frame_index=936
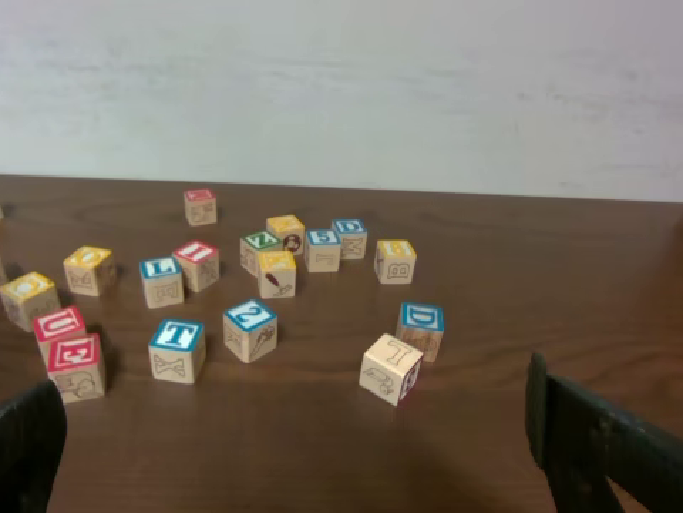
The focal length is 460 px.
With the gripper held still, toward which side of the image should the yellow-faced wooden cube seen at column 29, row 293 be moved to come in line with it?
right
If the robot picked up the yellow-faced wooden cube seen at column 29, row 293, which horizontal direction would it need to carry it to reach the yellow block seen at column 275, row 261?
right
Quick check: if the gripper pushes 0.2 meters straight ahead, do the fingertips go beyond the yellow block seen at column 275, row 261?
no
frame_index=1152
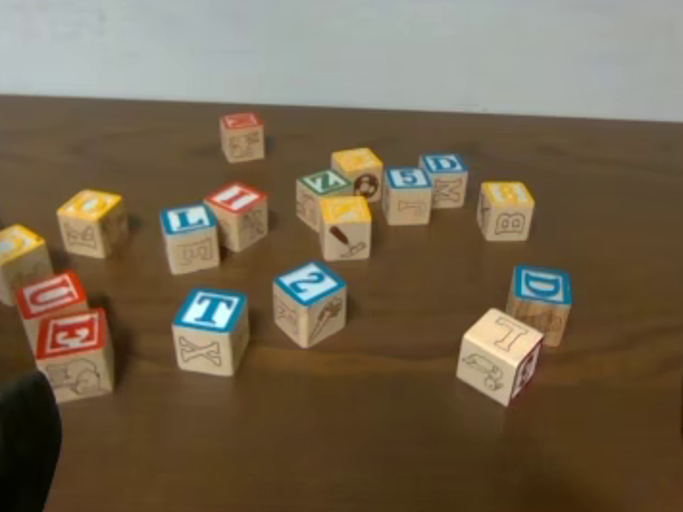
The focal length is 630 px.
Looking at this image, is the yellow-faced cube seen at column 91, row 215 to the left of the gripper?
yes
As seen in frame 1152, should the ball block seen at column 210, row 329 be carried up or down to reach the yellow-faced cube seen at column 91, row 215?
up
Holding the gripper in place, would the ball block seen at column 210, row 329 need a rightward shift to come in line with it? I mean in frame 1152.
yes
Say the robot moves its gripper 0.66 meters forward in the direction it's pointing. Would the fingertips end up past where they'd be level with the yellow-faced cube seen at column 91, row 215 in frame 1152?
yes
